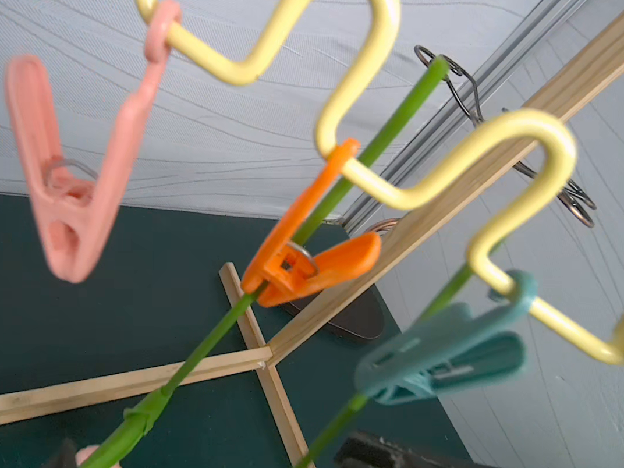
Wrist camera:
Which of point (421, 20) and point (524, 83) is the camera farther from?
It's point (524, 83).

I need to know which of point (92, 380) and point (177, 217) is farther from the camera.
It's point (177, 217).

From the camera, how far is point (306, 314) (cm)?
Roughly 41 centimeters.

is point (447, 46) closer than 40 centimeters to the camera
No.

